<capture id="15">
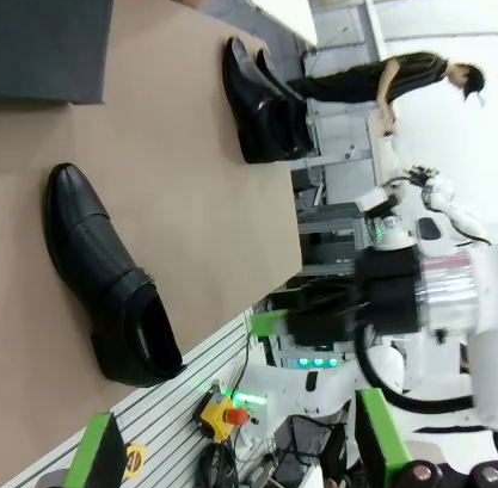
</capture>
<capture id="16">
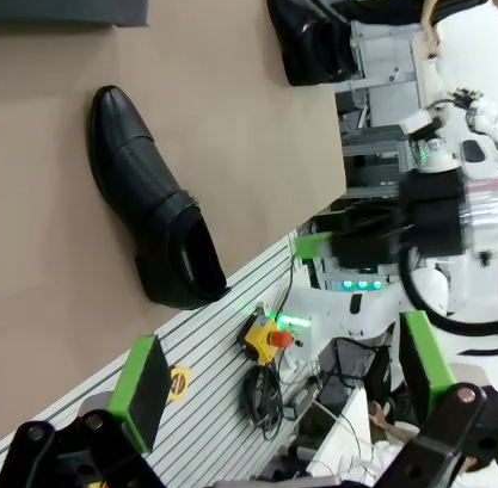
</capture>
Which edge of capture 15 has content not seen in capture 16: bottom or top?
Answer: top
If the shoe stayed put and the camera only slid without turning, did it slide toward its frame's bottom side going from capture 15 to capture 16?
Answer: yes
